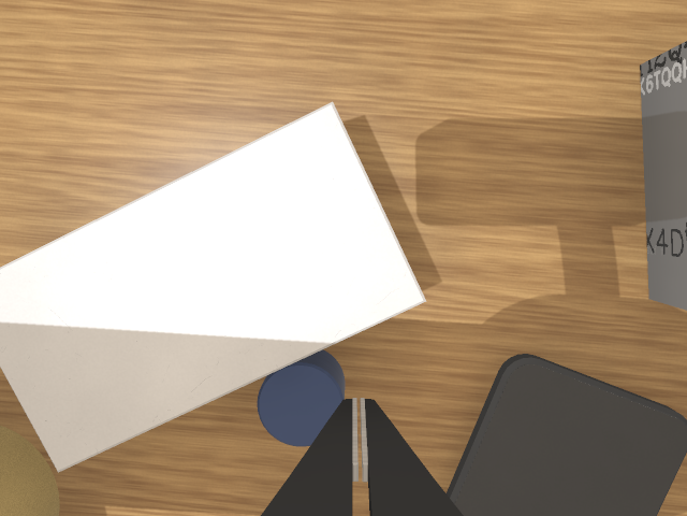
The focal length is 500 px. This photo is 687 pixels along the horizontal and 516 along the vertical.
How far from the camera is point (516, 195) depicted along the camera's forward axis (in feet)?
0.596

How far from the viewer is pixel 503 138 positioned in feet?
0.590

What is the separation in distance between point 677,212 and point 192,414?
185mm

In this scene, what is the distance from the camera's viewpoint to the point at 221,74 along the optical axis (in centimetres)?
18.0

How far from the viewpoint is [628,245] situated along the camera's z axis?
0.598ft

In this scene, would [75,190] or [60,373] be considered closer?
[60,373]

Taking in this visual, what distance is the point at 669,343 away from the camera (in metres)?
0.185

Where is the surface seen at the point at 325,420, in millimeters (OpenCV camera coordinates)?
(-6, 55, 168)

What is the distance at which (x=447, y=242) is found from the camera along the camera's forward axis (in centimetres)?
18.4

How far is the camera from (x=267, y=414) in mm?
168

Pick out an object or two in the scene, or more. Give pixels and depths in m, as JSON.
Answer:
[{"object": "cylinder", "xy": [301, 398], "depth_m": 0.167}, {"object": "box", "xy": [200, 289], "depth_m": 0.149}]

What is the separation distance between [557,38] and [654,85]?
0.118 ft

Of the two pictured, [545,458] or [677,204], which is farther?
[545,458]

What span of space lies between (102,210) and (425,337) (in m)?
0.129

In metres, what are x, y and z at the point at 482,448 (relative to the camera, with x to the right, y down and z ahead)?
(0.051, 0.070, 0.182)

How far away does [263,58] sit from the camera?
0.587ft

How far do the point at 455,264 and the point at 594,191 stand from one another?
56 mm

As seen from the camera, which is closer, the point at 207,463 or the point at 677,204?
the point at 677,204
